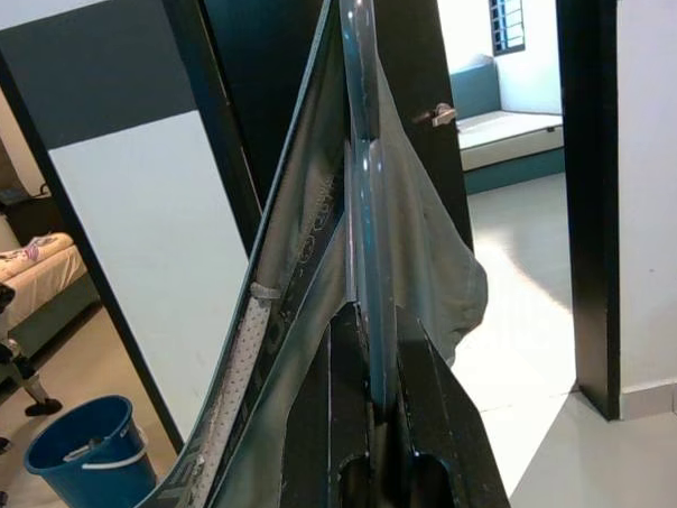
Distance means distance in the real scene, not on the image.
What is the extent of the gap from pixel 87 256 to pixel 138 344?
9.46 inches

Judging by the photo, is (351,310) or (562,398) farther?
(562,398)

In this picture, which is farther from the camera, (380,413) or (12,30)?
(12,30)

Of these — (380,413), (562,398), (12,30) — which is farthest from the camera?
(562,398)

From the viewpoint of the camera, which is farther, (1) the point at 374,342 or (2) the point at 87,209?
(2) the point at 87,209

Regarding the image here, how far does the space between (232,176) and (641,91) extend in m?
0.867

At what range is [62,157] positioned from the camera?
920mm

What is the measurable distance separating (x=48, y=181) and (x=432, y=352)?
1091 mm

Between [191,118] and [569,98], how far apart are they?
0.834m

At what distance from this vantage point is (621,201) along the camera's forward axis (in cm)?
98.2

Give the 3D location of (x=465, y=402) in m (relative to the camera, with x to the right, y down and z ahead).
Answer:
(0.021, 0.024, 0.073)

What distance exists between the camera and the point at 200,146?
36.71 inches

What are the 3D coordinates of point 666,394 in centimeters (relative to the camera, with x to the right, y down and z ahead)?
(80.5, 34.4, 110.3)

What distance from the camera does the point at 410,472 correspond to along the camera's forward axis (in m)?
0.065

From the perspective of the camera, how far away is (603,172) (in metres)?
0.974

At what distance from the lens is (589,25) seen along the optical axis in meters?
0.911

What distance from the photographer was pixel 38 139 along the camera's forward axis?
0.897 meters

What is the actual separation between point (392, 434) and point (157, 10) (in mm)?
991

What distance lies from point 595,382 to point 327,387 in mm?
1359

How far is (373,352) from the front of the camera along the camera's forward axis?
7.3 cm

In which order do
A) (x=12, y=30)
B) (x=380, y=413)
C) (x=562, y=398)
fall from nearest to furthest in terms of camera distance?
(x=380, y=413) < (x=12, y=30) < (x=562, y=398)

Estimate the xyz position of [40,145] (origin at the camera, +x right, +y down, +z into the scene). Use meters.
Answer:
(-0.609, -0.222, 0.902)

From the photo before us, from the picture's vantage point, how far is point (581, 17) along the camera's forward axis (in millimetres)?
921
